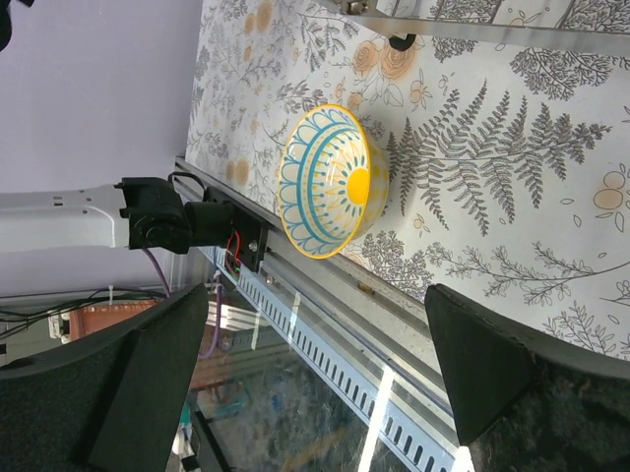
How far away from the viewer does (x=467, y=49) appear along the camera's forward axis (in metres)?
0.264

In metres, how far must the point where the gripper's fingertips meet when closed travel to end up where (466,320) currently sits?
0.059

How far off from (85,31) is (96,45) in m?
0.024

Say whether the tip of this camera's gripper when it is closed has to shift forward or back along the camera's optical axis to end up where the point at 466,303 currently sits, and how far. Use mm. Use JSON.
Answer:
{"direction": "back", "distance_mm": 36}

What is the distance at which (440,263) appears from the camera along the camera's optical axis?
28.3 centimetres

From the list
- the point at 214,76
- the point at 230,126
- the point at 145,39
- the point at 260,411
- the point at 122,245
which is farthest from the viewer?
the point at 145,39

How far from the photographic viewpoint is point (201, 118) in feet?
2.195

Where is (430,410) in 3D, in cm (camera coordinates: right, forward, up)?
(8.5, 28.9, -12.9)

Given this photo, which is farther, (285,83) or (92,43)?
(92,43)

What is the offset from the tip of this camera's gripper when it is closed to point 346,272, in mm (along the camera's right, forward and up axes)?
(27, 219, -12)

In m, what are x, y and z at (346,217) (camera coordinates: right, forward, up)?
(0.026, 0.346, 0.020)

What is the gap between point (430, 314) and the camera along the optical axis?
0.143m

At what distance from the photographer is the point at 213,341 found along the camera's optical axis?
0.628m

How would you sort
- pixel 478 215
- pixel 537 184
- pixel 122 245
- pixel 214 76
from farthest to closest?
pixel 214 76
pixel 122 245
pixel 478 215
pixel 537 184

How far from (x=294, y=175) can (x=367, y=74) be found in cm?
11.1

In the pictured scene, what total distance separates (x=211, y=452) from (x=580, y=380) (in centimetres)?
68.2

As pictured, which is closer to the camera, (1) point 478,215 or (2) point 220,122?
(1) point 478,215

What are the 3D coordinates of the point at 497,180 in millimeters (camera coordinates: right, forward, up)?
(116, 248, 39)

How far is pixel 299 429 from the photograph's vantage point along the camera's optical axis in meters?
0.431

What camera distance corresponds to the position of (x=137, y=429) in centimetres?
9.0

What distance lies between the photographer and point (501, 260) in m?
0.246

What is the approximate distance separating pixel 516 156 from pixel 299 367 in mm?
309

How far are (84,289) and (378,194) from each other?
0.718 metres

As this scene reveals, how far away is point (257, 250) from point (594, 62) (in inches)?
14.81

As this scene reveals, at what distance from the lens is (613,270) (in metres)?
0.198

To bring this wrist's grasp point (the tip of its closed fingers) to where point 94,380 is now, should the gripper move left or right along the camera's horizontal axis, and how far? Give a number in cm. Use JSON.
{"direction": "left", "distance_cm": 4.2}

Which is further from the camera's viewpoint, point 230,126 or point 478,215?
point 230,126
